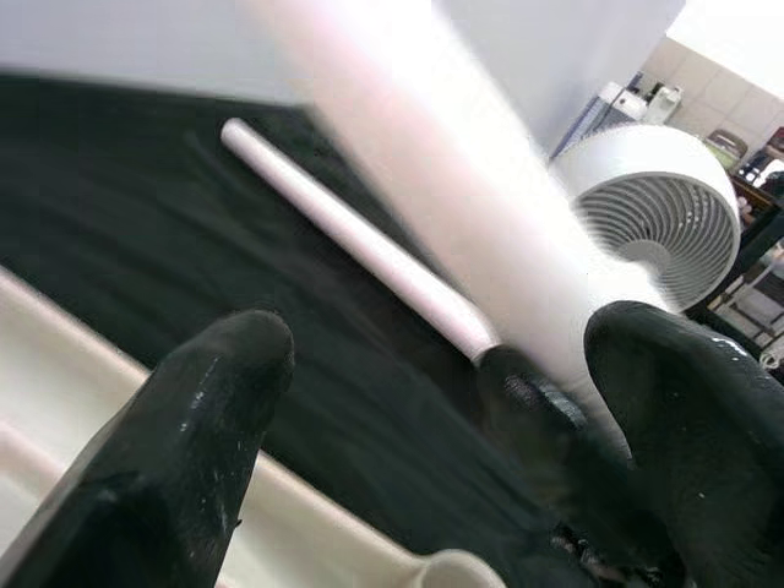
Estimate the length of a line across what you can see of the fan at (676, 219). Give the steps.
Real size ~ 34.2 cm
Edge pixels: (592, 135), (728, 271)
Size in pixels = sqrt((728 - 592)**2 + (271 - 135)**2) = 192 px
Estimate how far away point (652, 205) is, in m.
0.81
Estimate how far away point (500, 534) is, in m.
0.30
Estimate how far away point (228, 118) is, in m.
0.54
